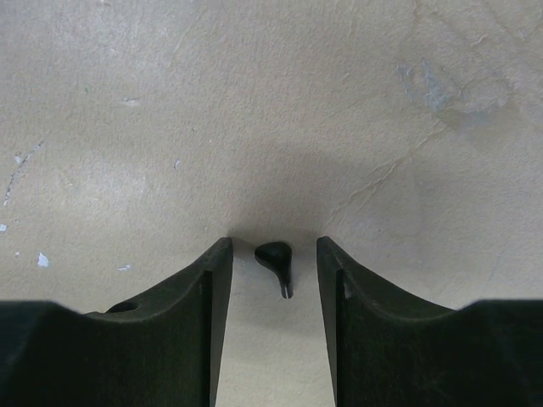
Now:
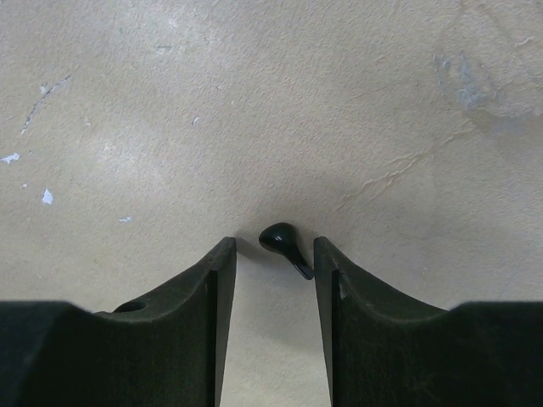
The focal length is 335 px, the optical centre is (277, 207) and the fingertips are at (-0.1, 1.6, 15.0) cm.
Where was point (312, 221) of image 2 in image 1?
[306, 238]
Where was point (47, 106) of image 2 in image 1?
[25, 174]
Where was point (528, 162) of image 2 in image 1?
[499, 149]
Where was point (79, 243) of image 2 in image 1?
[83, 298]
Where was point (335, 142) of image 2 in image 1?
[316, 162]
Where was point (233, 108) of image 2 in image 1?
[212, 146]
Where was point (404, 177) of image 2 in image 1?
[387, 183]
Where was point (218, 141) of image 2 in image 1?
[203, 179]
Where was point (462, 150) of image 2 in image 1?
[438, 149]
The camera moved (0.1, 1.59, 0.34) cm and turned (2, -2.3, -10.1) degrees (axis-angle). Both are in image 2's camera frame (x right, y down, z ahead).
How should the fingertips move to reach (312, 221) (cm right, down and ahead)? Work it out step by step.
Same point in image 1: (306, 238)
Lens distortion: small
Without the rotation = (306, 238) rotated by (-2, 2.3, 10.1) degrees = (313, 256)
Parallax in y = 256 − 221 = 35 px
Pixels from centre = 256 − 207 = 49 px
Depth = (focal length × move down − pixels from centre × move ahead) / parallax = (335 × 1.59 − 49 × 0.34) / 35 = (532.65 − 16.66) / 35 = 515.99 / 35 = 14.7 cm
Right of the camera = (x − centre x) × depth / focal length = (312 − 277) × 14.7 / 335 = 1.5 cm
Down from the camera = (y − centre y) × depth / focal length = (221 − 207) × 14.7 / 335 = 0.6 cm
Offset = (right, down, depth) − fingertips = (1.5, 0.6, 14.7) − (-0.1, 1.6, 15.0) = (1.6, -1.0, -0.3) cm
If I closed now, would that point be between the fingertips? maybe
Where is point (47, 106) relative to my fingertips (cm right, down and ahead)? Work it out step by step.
Same point in image 1: (25, 174)
Lens distortion: small
Without the rotation = (25, 174) rotated by (-2, 2.3, 10.1) degrees = (55, 145)
Parallax in y = 145 − 106 = 39 px
Pixels from centre = 145 − 207 = -62 px
Depth = (focal length × move down − pixels from centre × move ahead) / parallax = (335 × 1.59 − (-62) × 0.34) / 39 = (532.65 − (-21.08)) / 39 = 553.73 / 39 = 14.2 cm
Right of the camera ≈ -9.9 cm
Down from the camera ≈ -4.4 cm
Offset = (right, down, depth) − fingertips = (-9.9, -4.4, 14.2) − (-0.1, 1.6, 15.0) = (-9.8, -6.0, -0.8) cm
If I closed now, would that point be between the fingertips? no
